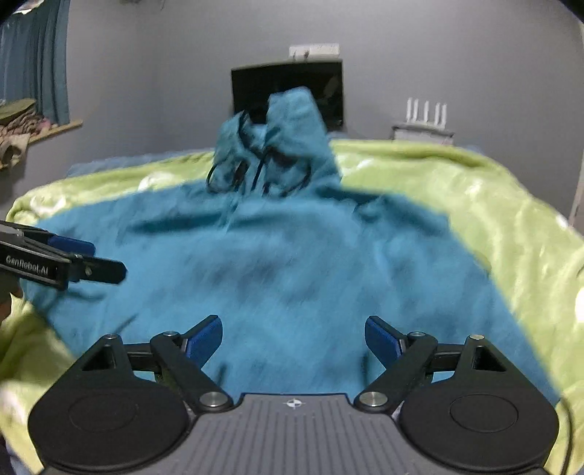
**Question:** Find the depth of the surface at 172,117. Use inches.
**Answer:** 79.7

**Question:** which one is more distant the surface at 249,237 or the surface at 501,152
**Answer:** surface at 501,152

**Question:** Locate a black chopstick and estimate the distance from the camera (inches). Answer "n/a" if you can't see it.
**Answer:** n/a

**Question:** Point to the hoodie, then give the depth in inches. Answer "n/a" if you can't see it.
**Answer:** 292,263, 12.0 inches

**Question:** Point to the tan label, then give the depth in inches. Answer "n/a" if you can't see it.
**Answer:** n/a

